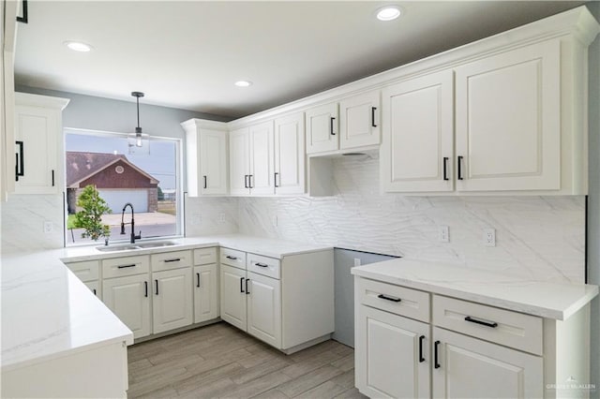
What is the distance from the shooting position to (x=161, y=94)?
366 centimetres

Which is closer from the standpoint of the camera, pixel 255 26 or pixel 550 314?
pixel 550 314

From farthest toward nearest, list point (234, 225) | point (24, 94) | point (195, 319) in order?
point (234, 225)
point (195, 319)
point (24, 94)

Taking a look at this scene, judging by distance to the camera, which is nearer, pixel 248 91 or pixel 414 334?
pixel 414 334

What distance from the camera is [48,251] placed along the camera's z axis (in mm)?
3324

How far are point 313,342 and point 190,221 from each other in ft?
6.83

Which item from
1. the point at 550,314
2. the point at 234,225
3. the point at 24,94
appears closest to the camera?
the point at 550,314

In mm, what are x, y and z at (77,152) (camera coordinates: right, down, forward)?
(-2307, -491, 3695)

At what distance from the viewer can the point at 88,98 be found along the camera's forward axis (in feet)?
12.0

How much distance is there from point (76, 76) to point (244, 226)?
2449mm

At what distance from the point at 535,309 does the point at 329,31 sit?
1914mm

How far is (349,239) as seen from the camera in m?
3.31

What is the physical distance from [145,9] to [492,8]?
194 centimetres

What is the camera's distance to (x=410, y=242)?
9.24 feet

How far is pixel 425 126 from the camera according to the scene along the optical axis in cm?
229

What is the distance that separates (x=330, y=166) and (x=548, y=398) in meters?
2.35

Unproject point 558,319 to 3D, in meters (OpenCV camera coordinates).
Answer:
(1.12, 0.52, 1.55)

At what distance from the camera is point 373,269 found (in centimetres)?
238

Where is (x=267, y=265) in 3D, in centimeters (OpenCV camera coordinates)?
(-29, 60, 322)

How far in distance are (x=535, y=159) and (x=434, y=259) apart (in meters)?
1.06

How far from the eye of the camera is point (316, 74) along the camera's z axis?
3090 millimetres

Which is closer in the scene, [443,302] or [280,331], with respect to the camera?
[443,302]

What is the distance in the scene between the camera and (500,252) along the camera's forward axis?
90.0 inches
